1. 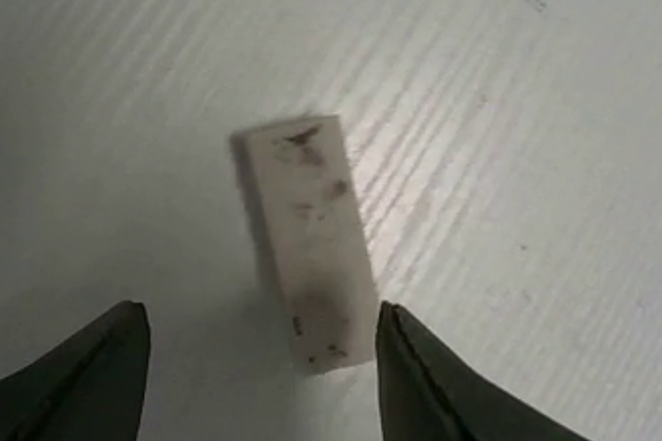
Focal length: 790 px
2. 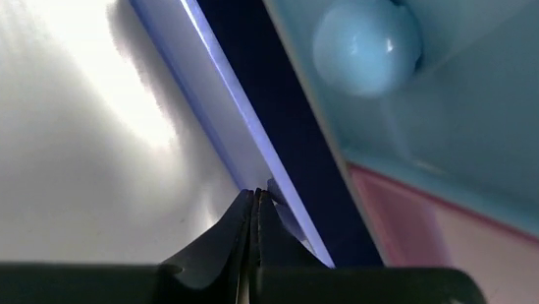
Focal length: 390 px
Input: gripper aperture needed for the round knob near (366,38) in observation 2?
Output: 0.7 inches
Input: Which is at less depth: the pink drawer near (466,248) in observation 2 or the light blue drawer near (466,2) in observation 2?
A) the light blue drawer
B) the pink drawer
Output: A) the light blue drawer
